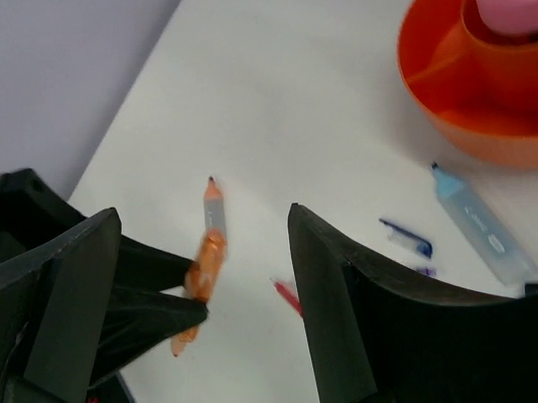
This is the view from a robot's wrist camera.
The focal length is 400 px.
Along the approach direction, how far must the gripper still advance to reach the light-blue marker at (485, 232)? 64 mm
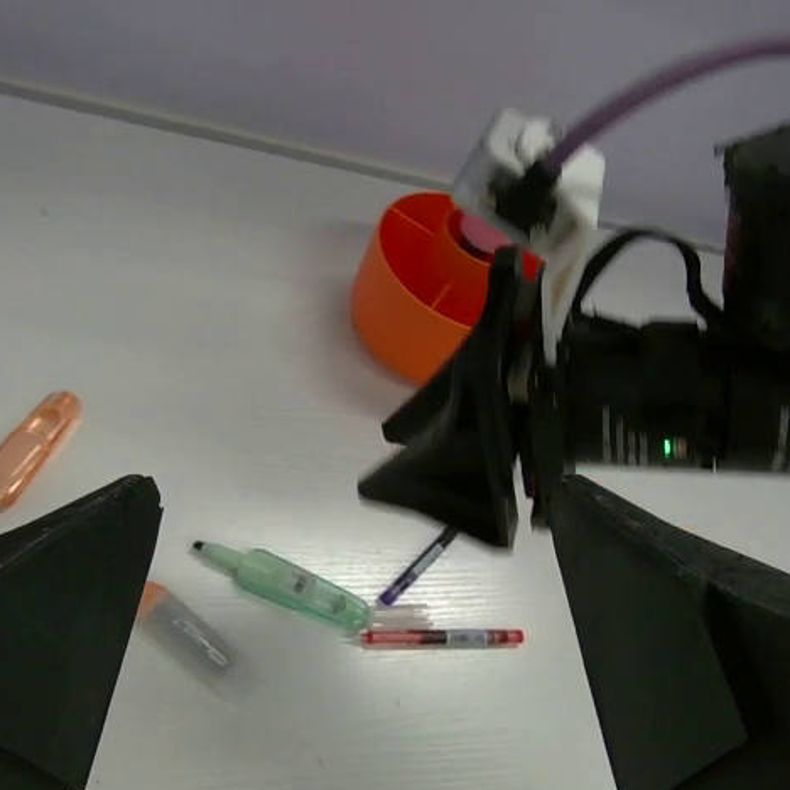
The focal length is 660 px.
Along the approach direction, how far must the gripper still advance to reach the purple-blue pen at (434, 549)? 134 mm
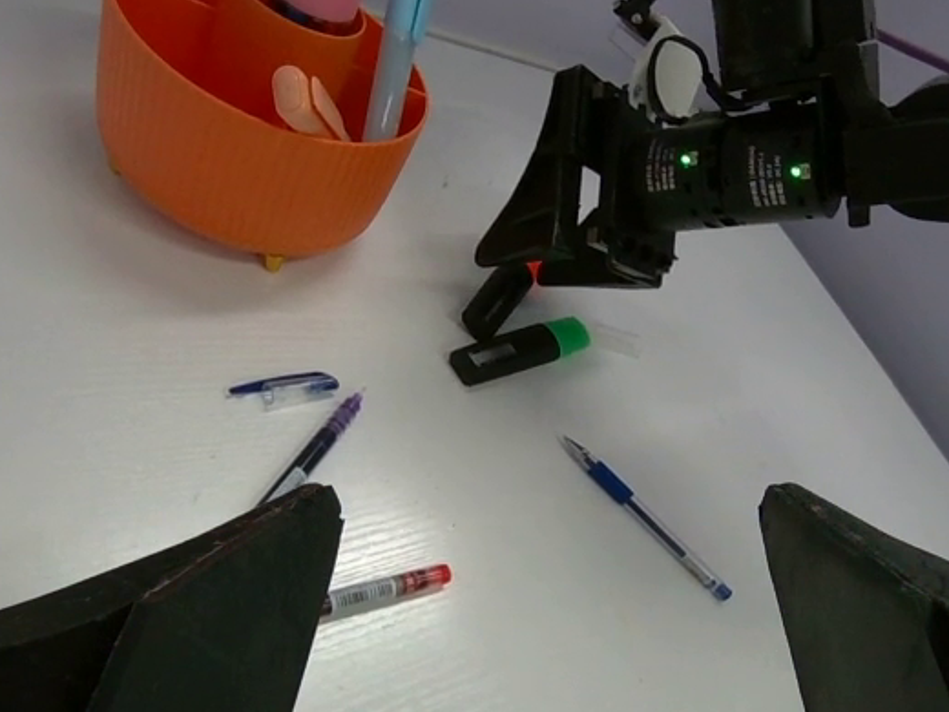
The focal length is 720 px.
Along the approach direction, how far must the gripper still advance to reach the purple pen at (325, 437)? 122 mm
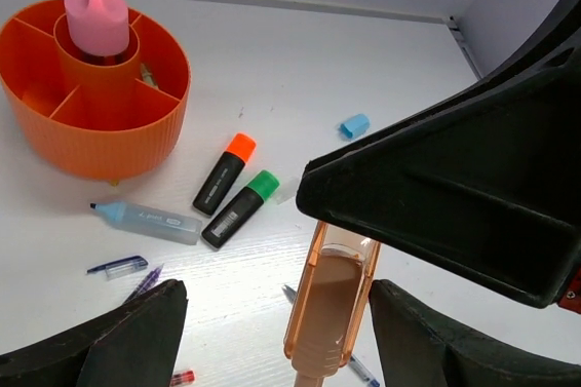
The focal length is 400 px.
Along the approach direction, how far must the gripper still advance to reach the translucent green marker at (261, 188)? 235 mm
